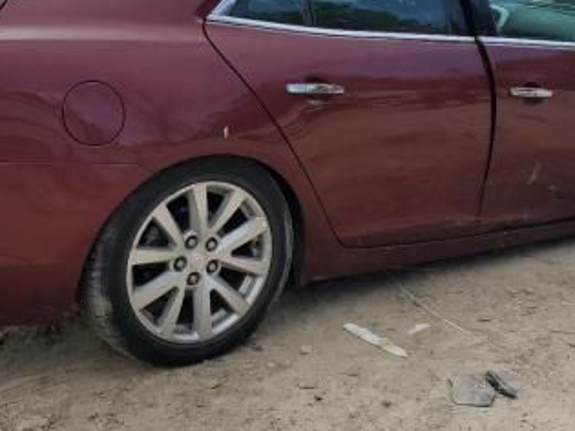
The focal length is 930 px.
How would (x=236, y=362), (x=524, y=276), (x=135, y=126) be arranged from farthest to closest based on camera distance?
(x=524, y=276) > (x=236, y=362) > (x=135, y=126)

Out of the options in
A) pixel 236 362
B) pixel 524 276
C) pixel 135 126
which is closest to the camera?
pixel 135 126

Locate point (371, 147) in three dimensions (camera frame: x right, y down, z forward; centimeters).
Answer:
(29, -24, 321)

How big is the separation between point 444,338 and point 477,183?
0.64 metres

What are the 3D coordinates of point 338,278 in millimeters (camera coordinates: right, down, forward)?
(199, 245, 3666)

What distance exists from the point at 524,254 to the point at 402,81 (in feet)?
4.27

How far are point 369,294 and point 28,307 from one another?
147 centimetres

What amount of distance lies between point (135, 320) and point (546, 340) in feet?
4.88

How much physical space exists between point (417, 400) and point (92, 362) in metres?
1.06

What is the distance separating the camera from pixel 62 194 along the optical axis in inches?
101

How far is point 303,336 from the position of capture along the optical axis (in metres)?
3.32

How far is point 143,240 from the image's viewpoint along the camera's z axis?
2814mm

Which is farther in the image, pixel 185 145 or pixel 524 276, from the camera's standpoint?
pixel 524 276

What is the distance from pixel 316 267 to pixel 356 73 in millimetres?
693

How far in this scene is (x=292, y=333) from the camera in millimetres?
3344

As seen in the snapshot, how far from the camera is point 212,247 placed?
9.63 feet

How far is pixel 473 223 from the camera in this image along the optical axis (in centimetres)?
370

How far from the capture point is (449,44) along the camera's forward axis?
342 cm

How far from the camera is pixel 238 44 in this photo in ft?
9.40

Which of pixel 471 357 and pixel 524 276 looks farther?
pixel 524 276

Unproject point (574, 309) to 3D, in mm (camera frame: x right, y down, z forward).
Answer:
(1101, 358, 3636)

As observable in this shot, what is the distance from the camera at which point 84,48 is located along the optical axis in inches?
101

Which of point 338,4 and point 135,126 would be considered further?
point 338,4
